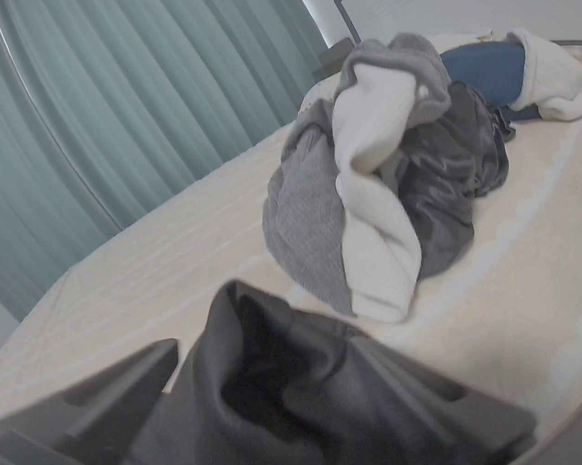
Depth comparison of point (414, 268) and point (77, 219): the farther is point (77, 219).
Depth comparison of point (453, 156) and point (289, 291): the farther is point (289, 291).
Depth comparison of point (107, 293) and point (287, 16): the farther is point (287, 16).
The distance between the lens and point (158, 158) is 1.21m.
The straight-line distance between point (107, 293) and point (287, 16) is 1.62m.
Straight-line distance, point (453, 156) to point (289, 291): 0.16m.
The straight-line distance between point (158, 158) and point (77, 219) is 0.71m.
